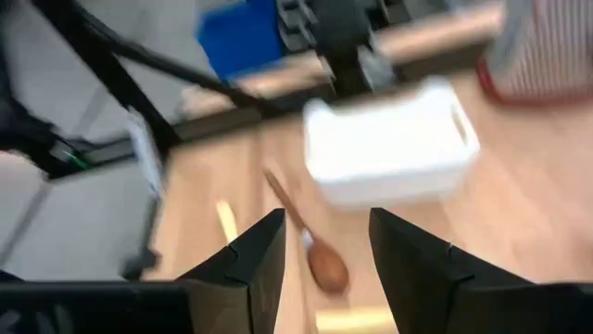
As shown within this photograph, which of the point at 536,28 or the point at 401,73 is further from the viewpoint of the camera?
the point at 401,73

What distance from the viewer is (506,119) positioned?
433 millimetres

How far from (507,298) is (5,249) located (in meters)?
2.466

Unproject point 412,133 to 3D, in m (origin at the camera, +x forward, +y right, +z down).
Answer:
(0.435, 0.167, -0.053)

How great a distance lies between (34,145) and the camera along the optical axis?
552mm

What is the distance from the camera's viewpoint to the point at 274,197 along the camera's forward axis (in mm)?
451

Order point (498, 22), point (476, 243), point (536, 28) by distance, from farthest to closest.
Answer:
point (498, 22) → point (536, 28) → point (476, 243)

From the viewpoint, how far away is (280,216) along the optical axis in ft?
0.320

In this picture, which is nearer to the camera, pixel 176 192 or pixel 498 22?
pixel 176 192

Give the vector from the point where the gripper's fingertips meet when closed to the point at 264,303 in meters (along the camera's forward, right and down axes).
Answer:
(-0.038, -0.018, 0.013)

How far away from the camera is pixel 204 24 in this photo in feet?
7.030

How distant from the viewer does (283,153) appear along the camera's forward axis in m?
0.505

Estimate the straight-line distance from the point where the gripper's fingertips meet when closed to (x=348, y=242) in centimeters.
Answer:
28.2

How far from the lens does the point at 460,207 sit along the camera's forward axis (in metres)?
0.368

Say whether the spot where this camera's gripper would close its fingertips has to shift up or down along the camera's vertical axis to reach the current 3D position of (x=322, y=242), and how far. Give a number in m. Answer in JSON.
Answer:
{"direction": "down", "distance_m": 0.073}

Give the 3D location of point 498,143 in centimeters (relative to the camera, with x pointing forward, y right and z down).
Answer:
(41.1, 27.7, -3.6)

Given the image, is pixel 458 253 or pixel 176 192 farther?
pixel 176 192

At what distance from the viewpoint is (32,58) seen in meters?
3.610

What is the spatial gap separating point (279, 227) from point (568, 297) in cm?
6.3

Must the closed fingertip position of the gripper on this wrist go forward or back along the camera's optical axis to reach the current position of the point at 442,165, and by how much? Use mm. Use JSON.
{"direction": "forward", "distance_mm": 219}

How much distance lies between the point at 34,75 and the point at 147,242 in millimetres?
4059

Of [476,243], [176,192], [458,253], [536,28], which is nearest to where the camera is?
[458,253]

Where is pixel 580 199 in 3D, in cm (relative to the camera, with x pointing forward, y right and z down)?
(33.9, 32.2, 3.4)

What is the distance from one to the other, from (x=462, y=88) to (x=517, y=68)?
8.5cm

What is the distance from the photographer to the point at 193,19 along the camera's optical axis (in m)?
3.022

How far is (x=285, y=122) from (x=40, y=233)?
196.3cm

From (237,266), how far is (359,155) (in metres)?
0.409
